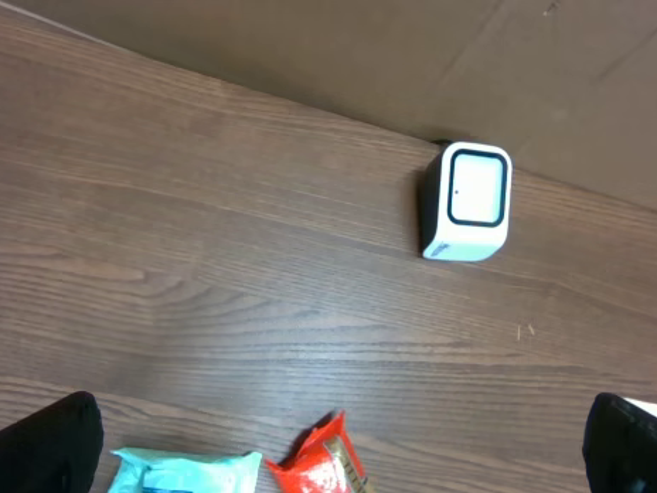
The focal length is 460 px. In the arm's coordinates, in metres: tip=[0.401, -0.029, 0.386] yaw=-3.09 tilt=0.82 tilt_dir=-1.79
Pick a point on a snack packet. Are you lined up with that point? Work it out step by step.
Snack packet: at (323, 480)
Where the gripper would land, going straight down: (223, 410)
Gap right in the image: about 0.103 m
Gap up in the image: about -0.065 m
Image right, in the arm's axes = (cos(yaw), sin(yaw)) = (cos(-3.09), sin(-3.09)) = (-0.999, -0.052)
Image up, in the arm's axes = (-sin(yaw), cos(yaw)) = (0.052, -0.999)
Move = gap right * image right + gap up * image up = 0.103 * (-0.999, -0.052) + (-0.065) * (0.052, -0.999) = (-0.106, 0.060) m
New position = tip + move = (0.401, -0.029) + (-0.106, 0.060) = (0.295, 0.031) m
Length of the move = sqrt((-0.106)^2 + 0.060^2) = 0.122 m
Lined up (within 0.02 m)? 0.122 >= 0.02, so no
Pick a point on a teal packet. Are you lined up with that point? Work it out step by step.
Teal packet: at (166, 480)
Where the gripper would land, going straight down: (223, 410)
Gap right in the image: about -0.045 m
Gap up in the image: about -0.060 m
Image right, in the arm's axes = (cos(yaw), sin(yaw)) = (cos(-3.09), sin(-3.09)) = (-0.999, -0.052)
Image up, in the arm's axes = (-sin(yaw), cos(yaw)) = (0.052, -0.999)
Move = gap right * image right + gap up * image up = -0.045 * (-0.999, -0.052) + (-0.060) * (0.052, -0.999) = (0.042, 0.062) m
New position = tip + move = (0.401, -0.029) + (0.042, 0.062) = (0.443, 0.033) m
Length of the move = sqrt(0.042^2 + 0.062^2) = 0.075 m
Lined up (within 0.02 m)? 0.075 >= 0.02, so no
